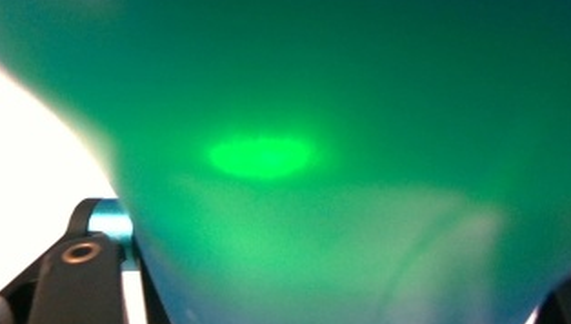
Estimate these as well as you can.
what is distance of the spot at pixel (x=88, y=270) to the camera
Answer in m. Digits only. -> 0.063
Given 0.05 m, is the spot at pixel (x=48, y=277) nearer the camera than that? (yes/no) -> no
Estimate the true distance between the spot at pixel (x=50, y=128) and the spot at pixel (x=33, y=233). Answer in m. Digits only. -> 0.077
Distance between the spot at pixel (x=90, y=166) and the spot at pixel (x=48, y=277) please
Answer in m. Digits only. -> 0.170
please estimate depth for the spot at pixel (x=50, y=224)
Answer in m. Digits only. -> 0.190
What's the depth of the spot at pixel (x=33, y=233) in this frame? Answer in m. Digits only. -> 0.187
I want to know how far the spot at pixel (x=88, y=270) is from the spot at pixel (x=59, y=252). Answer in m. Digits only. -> 0.009
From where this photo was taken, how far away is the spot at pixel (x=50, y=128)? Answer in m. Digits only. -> 0.235
